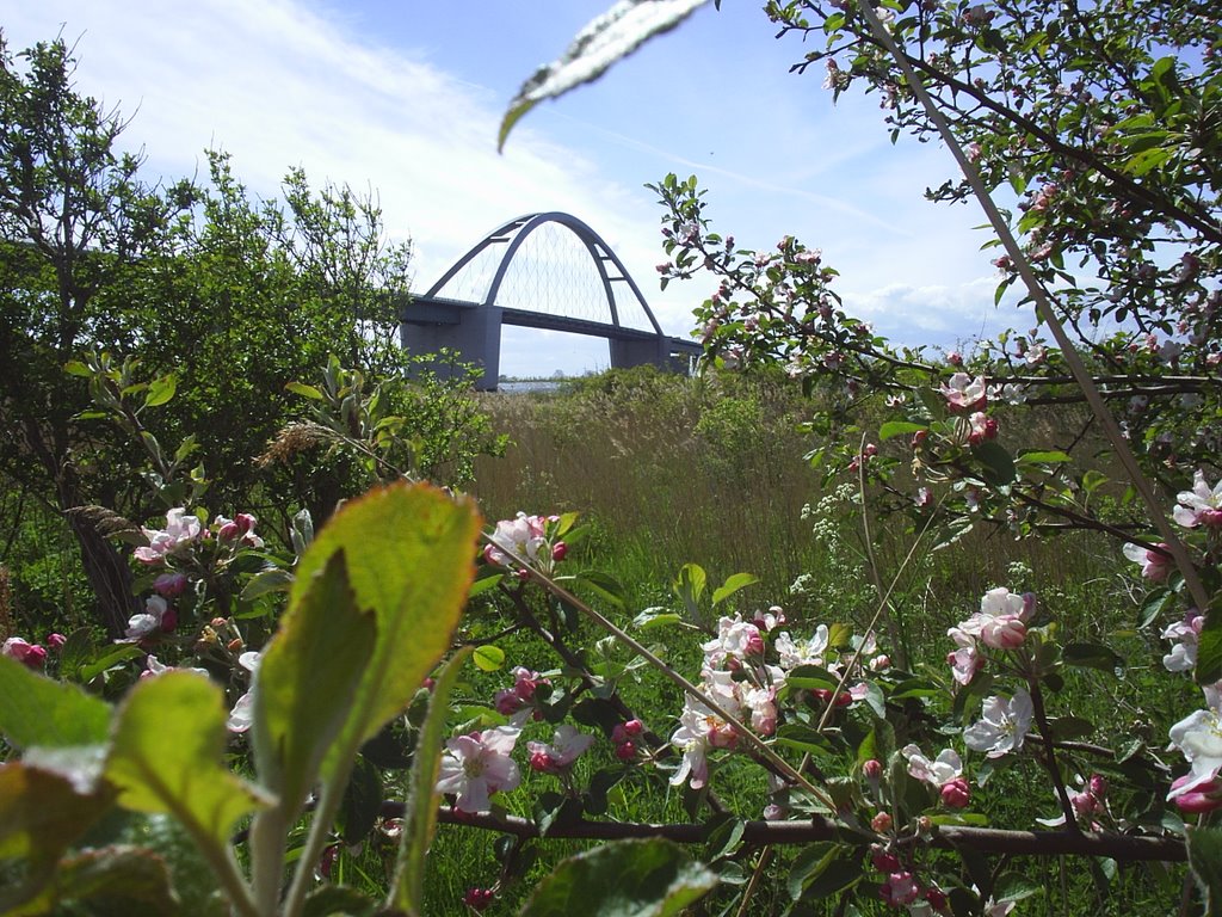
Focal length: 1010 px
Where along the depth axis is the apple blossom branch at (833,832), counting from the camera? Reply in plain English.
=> From the lens, the apple blossom branch at (833,832) is about 20.9 inches away.
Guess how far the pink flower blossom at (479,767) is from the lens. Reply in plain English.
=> The camera is separated from the pink flower blossom at (479,767) by 21.4 inches.
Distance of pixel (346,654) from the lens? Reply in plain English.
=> Pixel (346,654) is at a depth of 17.6 inches.
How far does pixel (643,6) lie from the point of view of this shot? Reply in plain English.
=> The estimated depth of pixel (643,6) from the camera is 17.6 inches.
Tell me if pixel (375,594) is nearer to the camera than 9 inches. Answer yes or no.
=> No
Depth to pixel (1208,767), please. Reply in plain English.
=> The distance between the lens and pixel (1208,767) is 19.7 inches.
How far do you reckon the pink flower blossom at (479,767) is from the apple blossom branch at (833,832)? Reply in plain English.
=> Taking depth into account, the pink flower blossom at (479,767) and the apple blossom branch at (833,832) are 7.5 inches apart.
